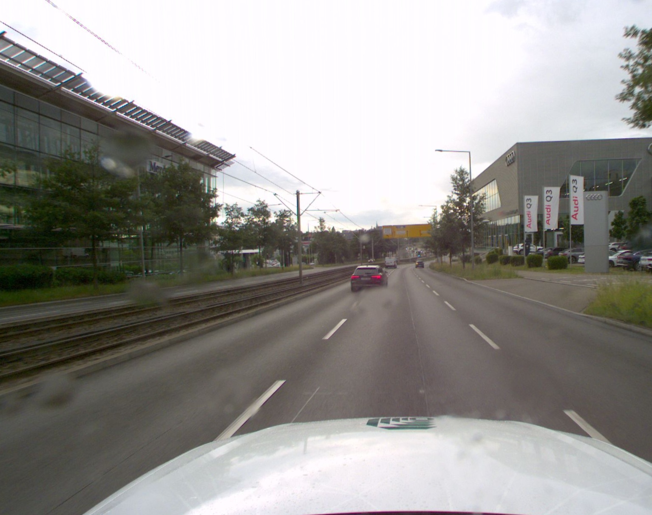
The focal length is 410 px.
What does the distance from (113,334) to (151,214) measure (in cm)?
2776

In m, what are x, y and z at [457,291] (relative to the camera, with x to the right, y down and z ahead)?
(6.59, 1.67, 19.45)

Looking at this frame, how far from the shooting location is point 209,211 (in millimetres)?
44503

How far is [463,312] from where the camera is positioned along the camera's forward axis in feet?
38.4

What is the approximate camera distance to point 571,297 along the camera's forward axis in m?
14.1

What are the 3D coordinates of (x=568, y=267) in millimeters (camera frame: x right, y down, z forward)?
(21338, 833, 33114)

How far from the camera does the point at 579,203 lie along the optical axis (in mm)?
30528

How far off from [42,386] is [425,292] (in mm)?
16632

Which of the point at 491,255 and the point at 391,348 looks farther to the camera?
the point at 491,255

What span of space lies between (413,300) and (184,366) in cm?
1068

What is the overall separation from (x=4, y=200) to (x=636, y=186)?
81.7m

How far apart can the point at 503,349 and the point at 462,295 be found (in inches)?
435

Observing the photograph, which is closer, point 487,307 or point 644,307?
point 644,307

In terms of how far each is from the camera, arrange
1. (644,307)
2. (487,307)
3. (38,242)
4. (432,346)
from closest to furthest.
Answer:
(432,346), (644,307), (487,307), (38,242)

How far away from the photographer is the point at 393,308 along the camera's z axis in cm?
1354

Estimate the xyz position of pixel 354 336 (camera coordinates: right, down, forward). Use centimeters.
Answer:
(65, 162, 855)

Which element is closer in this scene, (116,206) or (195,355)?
(195,355)

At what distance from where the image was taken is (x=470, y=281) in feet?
92.8

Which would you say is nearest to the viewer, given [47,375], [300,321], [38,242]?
[47,375]

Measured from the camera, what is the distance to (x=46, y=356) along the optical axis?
29.5 ft

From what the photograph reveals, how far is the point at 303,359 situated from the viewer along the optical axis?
6.74 m

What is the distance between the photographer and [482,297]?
16.4 m

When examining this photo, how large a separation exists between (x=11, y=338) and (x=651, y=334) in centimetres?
1417
